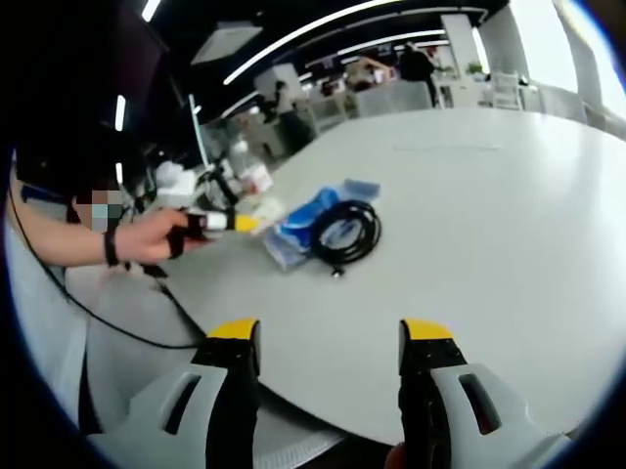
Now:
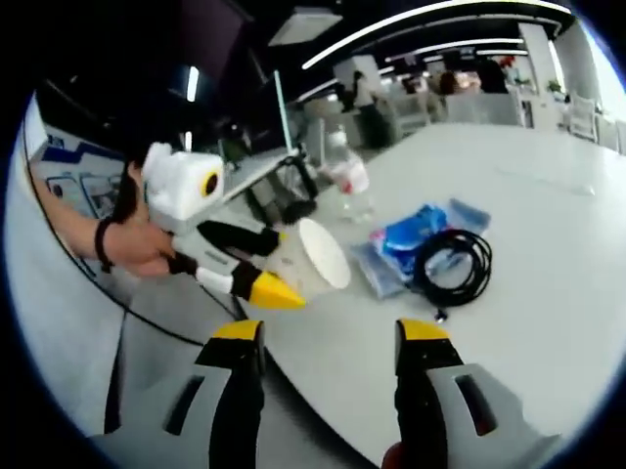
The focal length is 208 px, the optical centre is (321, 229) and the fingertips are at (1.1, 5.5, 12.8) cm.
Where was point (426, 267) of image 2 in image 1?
[322, 237]
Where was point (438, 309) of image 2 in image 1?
[334, 267]
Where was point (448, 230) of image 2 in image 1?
[338, 203]
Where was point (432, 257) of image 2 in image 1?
[327, 229]
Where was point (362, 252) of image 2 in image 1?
[268, 238]
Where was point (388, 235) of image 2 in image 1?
[290, 220]
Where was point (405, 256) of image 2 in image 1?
[303, 232]
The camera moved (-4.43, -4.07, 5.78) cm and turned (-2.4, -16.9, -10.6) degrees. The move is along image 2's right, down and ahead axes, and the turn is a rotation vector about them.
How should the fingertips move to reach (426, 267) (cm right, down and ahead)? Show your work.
Match in image 1: (322, 237)
Lens distortion: too large to triangulate
Depth ~ 23.8 cm
Right of the camera ~ 13.4 cm
Down from the camera ~ 4.8 cm
From the fingertips = (right, down, depth) - fingertips = (13.4, 4.8, 23.8) - (1.1, 5.5, 12.8) = (12.3, -0.7, 11.0) cm
Would closing now pinch that exact spot? no
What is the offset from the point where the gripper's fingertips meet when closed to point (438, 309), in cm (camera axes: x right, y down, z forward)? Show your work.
Match in image 1: (334, 267)
Lens distortion: too large to triangulate
Depth ~ 18.7 cm
Right of the camera ~ 12.6 cm
Down from the camera ~ 8.6 cm
From the fingertips = (right, down, depth) - fingertips = (12.6, 8.6, 18.7) - (1.1, 5.5, 12.8) = (11.5, 3.1, 5.9) cm
Would closing now pinch that exact spot? no
